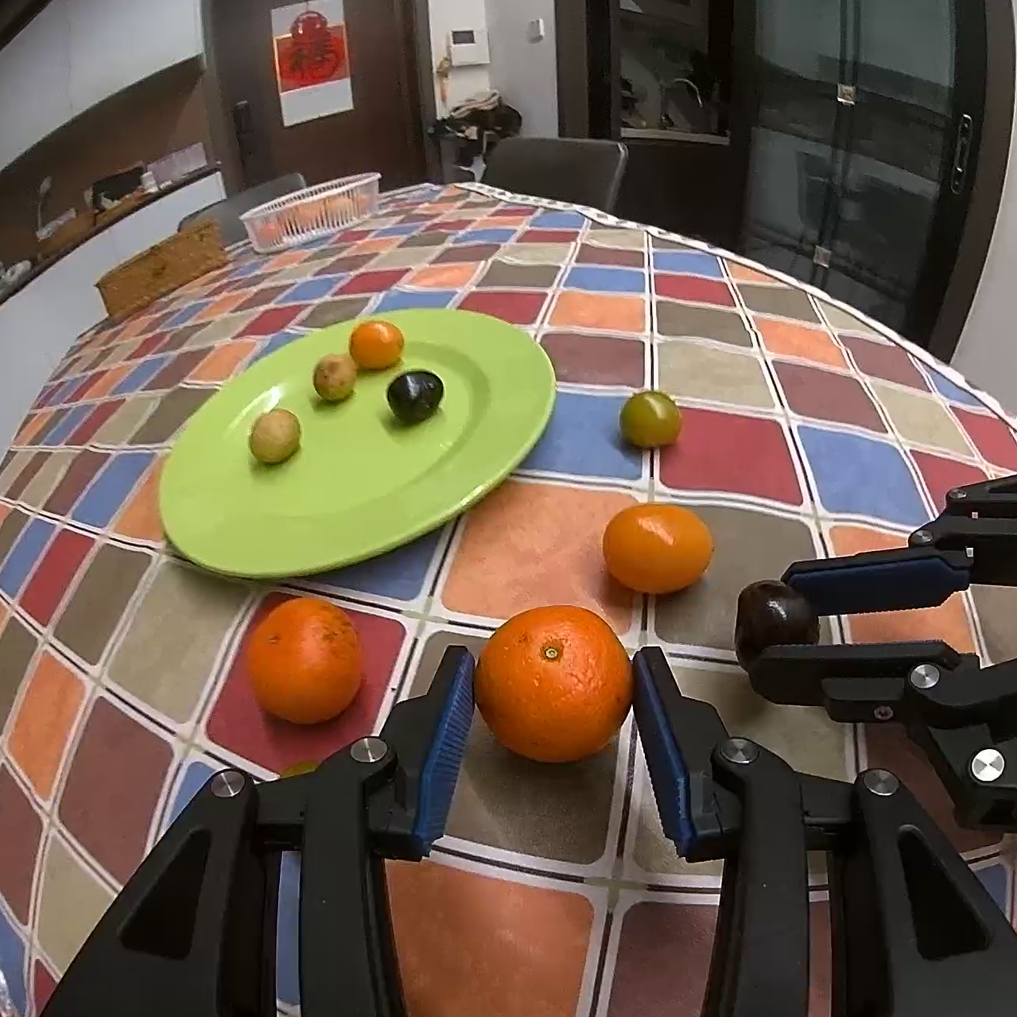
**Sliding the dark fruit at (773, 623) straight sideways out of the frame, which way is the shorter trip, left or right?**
right

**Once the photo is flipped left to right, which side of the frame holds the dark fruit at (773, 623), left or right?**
left

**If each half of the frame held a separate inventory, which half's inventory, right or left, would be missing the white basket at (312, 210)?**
right

